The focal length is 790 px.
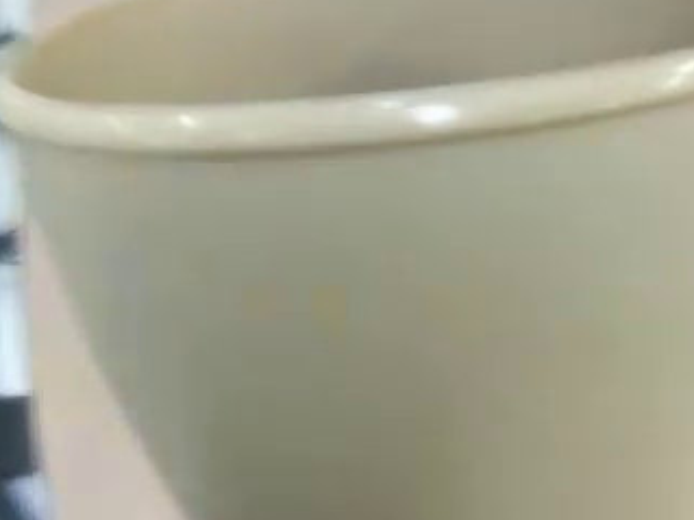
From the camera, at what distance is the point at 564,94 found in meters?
0.05

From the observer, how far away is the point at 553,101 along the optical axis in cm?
4.9

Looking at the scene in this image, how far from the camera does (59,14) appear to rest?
49.5 centimetres

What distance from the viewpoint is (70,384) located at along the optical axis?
0.41 meters

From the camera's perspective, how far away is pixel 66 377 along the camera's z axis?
1.347 ft

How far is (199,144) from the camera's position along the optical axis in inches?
2.07

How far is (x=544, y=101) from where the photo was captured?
4.9 cm
